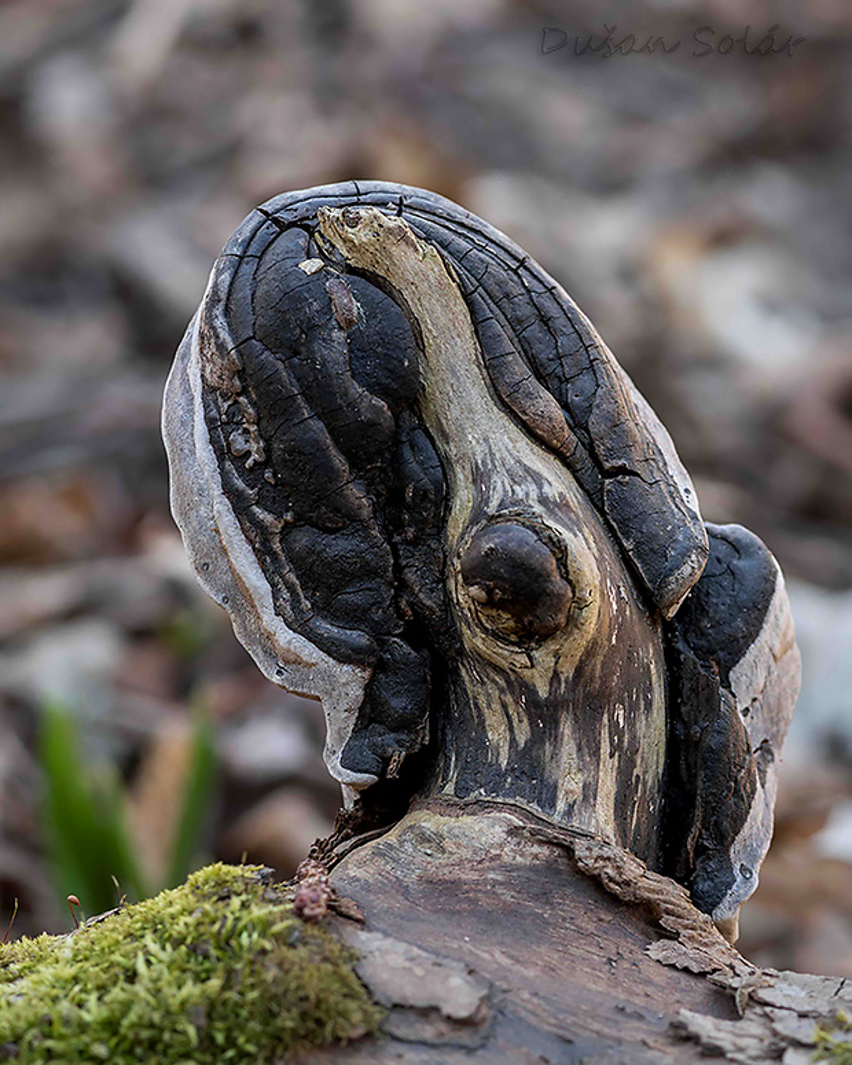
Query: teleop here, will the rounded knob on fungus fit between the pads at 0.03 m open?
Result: yes
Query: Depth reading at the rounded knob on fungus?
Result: Depth: 0.317 m.
